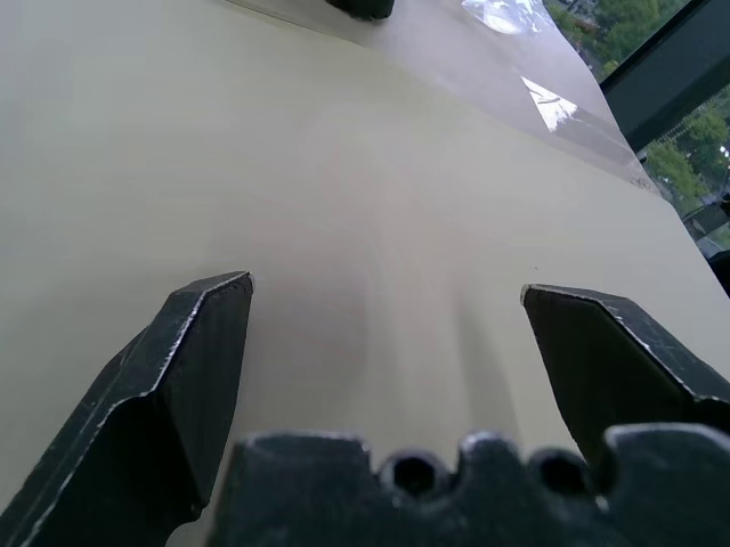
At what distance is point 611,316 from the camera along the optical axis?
2.80 inches

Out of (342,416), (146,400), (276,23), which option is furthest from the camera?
(276,23)

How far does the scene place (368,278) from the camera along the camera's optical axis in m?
0.122

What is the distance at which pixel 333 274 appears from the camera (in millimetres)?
118

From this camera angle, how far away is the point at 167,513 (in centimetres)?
6.5

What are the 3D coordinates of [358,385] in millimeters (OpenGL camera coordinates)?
(0, -26, -104)

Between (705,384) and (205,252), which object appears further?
(205,252)

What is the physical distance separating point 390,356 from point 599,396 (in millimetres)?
50

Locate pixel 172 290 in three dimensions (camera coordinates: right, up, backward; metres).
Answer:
(-0.038, -0.003, -0.091)

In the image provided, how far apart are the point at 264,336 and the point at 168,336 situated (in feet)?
0.109

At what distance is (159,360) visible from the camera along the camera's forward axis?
0.198ft

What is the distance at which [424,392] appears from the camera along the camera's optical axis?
0.111m

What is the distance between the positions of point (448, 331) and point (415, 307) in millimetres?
11

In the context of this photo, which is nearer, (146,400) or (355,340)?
(146,400)

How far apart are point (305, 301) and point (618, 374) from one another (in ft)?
0.219

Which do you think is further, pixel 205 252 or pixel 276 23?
pixel 276 23

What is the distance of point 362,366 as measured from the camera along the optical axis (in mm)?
108

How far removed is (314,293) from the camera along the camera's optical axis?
0.111 m

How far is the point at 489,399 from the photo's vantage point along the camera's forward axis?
117mm

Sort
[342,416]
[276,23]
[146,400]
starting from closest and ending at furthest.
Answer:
[146,400], [342,416], [276,23]

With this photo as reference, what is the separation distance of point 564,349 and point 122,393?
7.5cm

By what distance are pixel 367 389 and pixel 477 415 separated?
0.099ft

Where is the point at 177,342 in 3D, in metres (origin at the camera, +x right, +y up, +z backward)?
(-0.026, -0.010, -0.063)
